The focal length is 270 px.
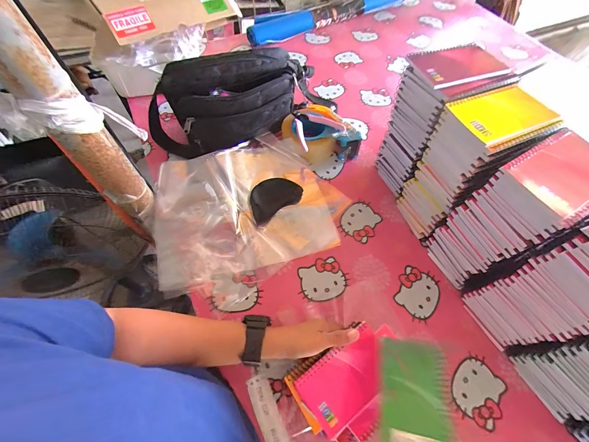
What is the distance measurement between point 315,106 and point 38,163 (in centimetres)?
131.8

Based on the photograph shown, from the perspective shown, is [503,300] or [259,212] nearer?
[503,300]

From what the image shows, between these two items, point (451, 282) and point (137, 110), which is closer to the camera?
point (451, 282)

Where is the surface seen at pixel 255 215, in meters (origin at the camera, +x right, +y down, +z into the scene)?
(-0.075, -0.010, 0.523)

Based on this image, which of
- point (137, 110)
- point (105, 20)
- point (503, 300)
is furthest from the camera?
point (137, 110)

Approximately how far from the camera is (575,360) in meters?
0.337

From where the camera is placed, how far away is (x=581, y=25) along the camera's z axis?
61.97 inches

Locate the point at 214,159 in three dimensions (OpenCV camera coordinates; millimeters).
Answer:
(-158, -122, 536)

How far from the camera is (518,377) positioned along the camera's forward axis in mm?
414

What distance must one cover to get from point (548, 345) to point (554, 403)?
106 millimetres

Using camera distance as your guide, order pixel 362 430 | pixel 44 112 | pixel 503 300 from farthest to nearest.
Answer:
1. pixel 503 300
2. pixel 362 430
3. pixel 44 112

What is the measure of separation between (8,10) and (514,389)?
759mm

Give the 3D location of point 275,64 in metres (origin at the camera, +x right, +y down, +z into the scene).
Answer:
(-0.037, -0.301, 0.521)

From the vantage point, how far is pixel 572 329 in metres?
0.328

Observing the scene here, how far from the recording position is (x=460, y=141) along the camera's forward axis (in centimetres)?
37.2

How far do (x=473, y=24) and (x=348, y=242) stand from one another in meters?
0.906

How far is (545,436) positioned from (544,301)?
0.676ft

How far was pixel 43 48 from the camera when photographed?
0.952 ft

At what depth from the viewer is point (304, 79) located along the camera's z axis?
59.8 centimetres

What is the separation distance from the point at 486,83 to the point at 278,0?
95.3 centimetres

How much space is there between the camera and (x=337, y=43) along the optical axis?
0.838 meters

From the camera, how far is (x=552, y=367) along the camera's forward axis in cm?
36.6
